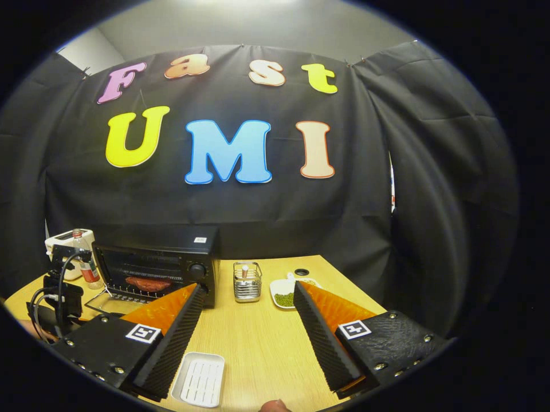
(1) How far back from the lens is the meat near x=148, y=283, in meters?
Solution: 0.345 meters
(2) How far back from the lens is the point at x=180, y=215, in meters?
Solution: 0.662 meters
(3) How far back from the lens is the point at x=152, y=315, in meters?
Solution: 0.073 meters
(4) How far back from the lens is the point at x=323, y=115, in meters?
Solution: 0.774 meters
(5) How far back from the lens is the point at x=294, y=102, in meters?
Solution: 0.737 meters
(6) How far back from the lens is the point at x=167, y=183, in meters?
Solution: 0.639 meters
